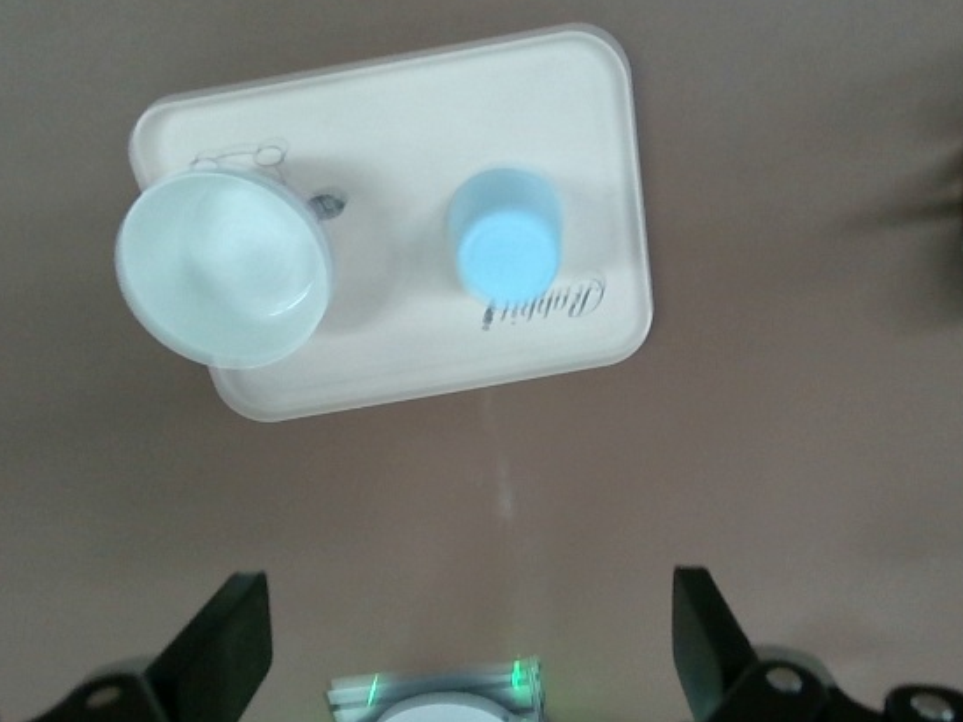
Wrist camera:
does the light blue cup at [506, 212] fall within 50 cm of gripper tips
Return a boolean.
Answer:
True
